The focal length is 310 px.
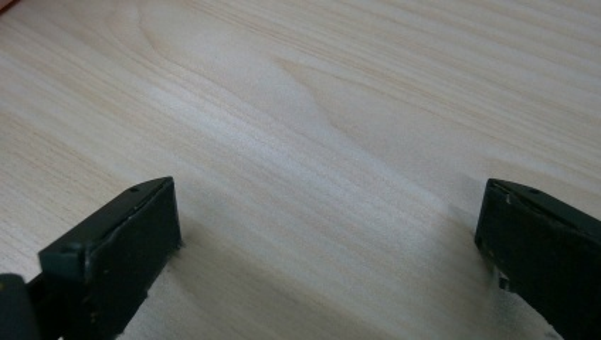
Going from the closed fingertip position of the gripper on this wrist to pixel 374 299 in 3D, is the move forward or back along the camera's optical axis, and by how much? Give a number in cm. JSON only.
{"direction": "back", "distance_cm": 1.8}

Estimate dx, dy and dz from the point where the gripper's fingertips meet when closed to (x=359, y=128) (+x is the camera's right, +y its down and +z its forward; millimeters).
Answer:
(14, -22, 4)

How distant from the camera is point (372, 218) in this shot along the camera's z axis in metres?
0.104

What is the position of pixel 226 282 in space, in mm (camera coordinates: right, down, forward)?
(-23, 35, 96)

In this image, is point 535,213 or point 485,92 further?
point 485,92

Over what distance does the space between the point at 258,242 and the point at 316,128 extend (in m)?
0.047

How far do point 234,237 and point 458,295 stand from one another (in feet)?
0.239

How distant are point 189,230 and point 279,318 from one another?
0.041 meters

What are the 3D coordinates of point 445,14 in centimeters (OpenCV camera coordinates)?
(6.8, -7.2, 14.2)

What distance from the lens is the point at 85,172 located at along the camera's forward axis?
0.110 m

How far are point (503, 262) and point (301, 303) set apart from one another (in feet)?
0.185

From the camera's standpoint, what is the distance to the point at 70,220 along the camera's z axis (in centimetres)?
10.4

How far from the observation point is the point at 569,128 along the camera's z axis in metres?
0.118

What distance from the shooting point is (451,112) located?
120 millimetres

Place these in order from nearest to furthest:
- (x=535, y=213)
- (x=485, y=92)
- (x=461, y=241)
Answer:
(x=535, y=213) < (x=461, y=241) < (x=485, y=92)

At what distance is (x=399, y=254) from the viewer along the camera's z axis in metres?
0.100

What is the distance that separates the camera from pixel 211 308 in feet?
0.306

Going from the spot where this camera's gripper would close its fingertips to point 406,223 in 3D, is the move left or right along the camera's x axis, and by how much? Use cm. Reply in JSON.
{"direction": "right", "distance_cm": 2.7}

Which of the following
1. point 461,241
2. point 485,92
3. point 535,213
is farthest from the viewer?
point 485,92

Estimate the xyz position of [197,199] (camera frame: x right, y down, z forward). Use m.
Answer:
(-0.035, 0.010, 0.107)

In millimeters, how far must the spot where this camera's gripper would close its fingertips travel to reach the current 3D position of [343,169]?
10

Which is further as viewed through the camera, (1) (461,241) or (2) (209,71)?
(2) (209,71)

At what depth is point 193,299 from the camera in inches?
3.71

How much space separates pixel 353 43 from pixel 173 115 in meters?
0.081

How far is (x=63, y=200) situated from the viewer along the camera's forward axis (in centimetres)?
10.6

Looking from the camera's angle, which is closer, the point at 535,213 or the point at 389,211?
the point at 535,213

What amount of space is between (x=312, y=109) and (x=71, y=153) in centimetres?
9.1
